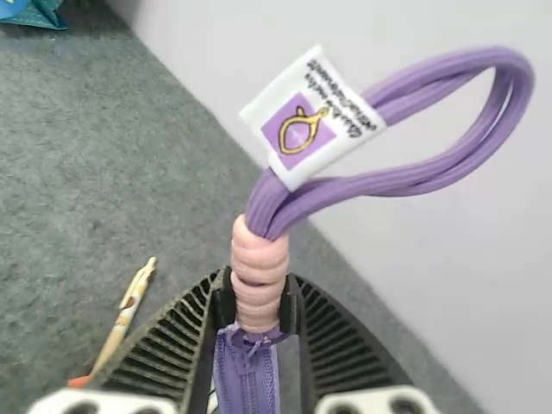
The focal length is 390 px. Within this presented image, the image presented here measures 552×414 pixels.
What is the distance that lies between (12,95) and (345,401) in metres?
0.487

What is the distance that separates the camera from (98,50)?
1.693 feet

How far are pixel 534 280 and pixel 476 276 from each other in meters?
0.055

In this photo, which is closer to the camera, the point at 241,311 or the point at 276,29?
the point at 241,311

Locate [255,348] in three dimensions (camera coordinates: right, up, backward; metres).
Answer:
(-0.010, -0.048, -0.133)

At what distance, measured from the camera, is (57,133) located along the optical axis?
1.376 feet

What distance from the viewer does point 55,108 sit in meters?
0.436

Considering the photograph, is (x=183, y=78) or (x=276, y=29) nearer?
(x=276, y=29)

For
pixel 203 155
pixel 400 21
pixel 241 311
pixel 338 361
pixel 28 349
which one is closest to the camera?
pixel 338 361

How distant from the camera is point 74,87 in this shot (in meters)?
0.464

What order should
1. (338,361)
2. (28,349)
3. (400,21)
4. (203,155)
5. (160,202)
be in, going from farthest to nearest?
(203,155), (160,202), (400,21), (28,349), (338,361)

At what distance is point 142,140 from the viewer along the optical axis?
46.9 cm

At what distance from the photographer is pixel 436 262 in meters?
0.457

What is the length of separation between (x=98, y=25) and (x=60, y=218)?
319mm

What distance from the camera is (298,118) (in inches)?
3.41

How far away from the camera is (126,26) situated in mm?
569

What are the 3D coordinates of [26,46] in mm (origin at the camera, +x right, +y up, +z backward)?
(-309, 193, -464)

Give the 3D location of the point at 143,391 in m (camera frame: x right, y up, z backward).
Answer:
(-0.027, -0.035, -0.075)

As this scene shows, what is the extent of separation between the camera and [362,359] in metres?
0.086

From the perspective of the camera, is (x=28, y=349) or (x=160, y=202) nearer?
(x=28, y=349)

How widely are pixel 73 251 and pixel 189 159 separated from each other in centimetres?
17.8

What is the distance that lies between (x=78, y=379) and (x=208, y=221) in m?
0.205

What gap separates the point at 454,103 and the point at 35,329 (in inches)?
16.50
